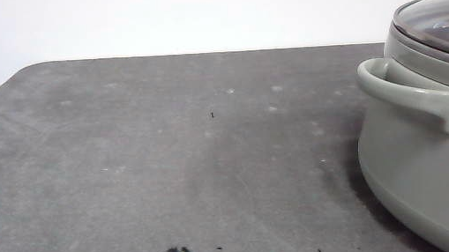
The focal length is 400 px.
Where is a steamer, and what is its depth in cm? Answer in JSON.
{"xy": [411, 136], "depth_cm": 25.9}
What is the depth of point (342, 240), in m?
0.307
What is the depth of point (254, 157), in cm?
41.9
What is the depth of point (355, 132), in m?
0.449
